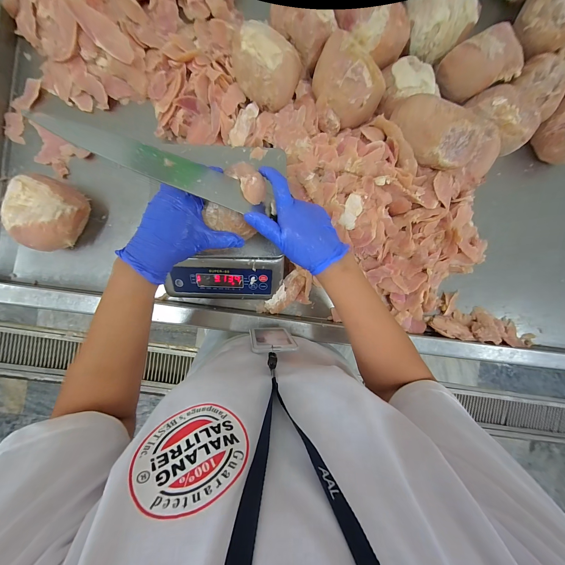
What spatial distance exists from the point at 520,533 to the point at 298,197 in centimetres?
46.6

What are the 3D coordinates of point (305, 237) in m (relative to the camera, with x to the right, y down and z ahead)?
(0.029, -0.057, 0.320)

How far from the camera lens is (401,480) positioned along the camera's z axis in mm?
179

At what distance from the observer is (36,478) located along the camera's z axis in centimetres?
19.3

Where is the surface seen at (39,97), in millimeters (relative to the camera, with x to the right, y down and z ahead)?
(-474, -361, 488)

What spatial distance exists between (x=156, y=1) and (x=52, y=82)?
25.3 centimetres

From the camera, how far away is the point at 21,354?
53.18 inches

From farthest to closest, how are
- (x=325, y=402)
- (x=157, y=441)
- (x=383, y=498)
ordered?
1. (x=325, y=402)
2. (x=157, y=441)
3. (x=383, y=498)

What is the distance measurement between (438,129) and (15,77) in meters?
0.79

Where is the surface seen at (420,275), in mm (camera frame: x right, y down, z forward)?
(279, -15, 507)

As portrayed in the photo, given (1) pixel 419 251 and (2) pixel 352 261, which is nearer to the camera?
(2) pixel 352 261

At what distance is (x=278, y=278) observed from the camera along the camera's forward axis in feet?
1.56

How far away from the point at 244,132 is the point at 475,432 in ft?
1.85

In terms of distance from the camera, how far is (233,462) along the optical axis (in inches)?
7.08

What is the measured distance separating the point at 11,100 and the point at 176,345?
1.10 metres

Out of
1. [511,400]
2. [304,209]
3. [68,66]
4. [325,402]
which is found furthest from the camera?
[511,400]

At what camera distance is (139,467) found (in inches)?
7.04

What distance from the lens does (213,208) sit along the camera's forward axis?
1.040ft

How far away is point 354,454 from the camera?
0.631ft

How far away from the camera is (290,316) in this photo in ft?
1.75

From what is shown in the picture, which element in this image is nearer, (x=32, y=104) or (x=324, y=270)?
(x=324, y=270)

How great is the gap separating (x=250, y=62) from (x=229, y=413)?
0.53 metres

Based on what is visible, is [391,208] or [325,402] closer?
[325,402]
